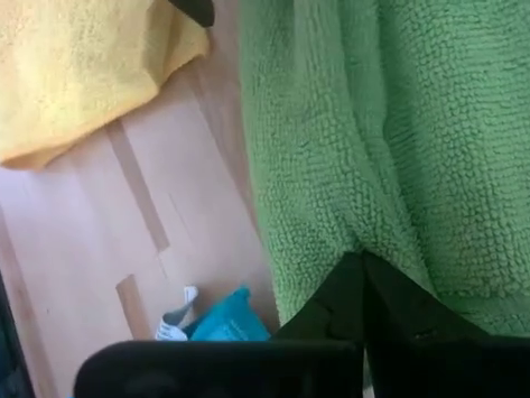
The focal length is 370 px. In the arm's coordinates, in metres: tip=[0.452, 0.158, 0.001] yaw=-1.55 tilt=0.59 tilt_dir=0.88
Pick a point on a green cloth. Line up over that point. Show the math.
Green cloth: pixel (461, 123)
Where the gripper would land: (364, 261)
Gap right in the picture ≈ 0.030 m
Gap up in the picture ≈ 0.040 m
Picture right, in the arm's axes = (cos(yaw), sin(yaw)) = (cos(-1.55), sin(-1.55)) = (0.021, -1.000)
Picture up, in the arm's axes = (-sin(yaw), cos(yaw)) = (1.000, 0.021)
Move = gap right × picture right + gap up × picture up = 0.030 × (0.021, -1.000) + 0.040 × (1.000, 0.021) = (0.041, -0.029) m
New position = tip + move = (0.452, 0.158) + (0.041, -0.029) = (0.493, 0.129) m
Distance to move = √(0.041² + (-0.029)²) = 0.050 m
Lined up before the move (within 0.02 m)? 0.050 ≥ 0.02, so no
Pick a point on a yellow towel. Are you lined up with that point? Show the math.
Yellow towel: pixel (87, 54)
Where the gripper would land: (364, 261)
Gap right in the picture ≈ -0.134 m
Gap up in the picture ≈ 0.091 m
Picture right, in the arm's axes = (cos(yaw), sin(yaw)) = (cos(-1.55), sin(-1.55)) = (0.021, -1.000)
Picture up, in the arm's axes = (-sin(yaw), cos(yaw)) = (1.000, 0.021)
Move = gap right × picture right + gap up × picture up = -0.134 × (0.021, -1.000) + 0.091 × (1.000, 0.021) = (0.088, 0.136) m
New position = tip + move = (0.452, 0.158) + (0.088, 0.136) = (0.540, 0.294) m
Distance to move = √(0.088² + 0.136²) = 0.162 m
Lined up (within 0.02 m)? 0.162 ≥ 0.02, so no
